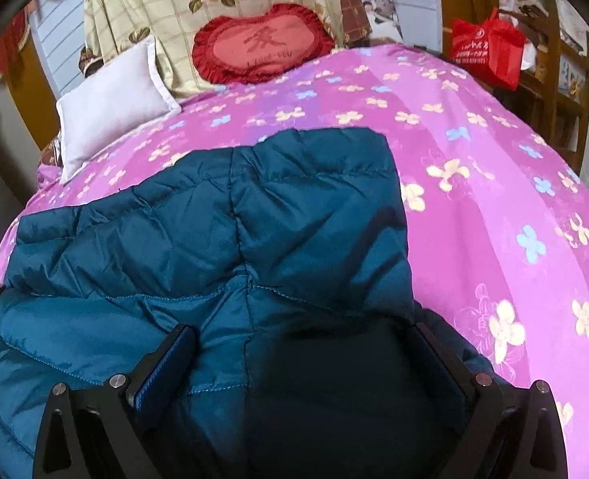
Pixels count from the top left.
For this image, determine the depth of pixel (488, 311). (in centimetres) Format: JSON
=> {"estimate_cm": 12}
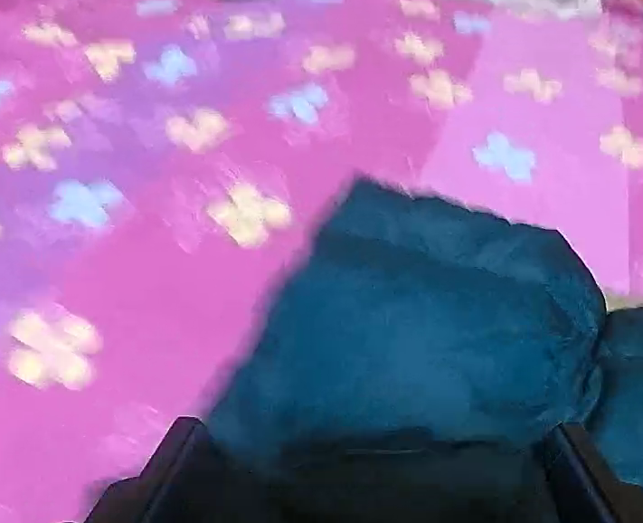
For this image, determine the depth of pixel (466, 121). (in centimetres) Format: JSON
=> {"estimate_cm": 33}
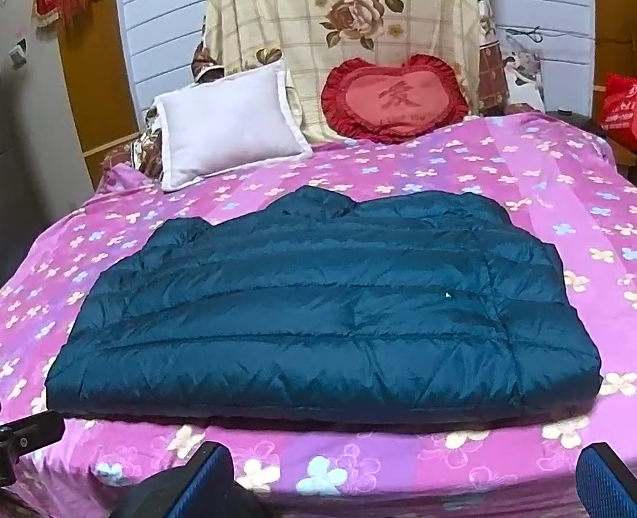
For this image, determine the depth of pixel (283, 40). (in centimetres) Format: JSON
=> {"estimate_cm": 122}
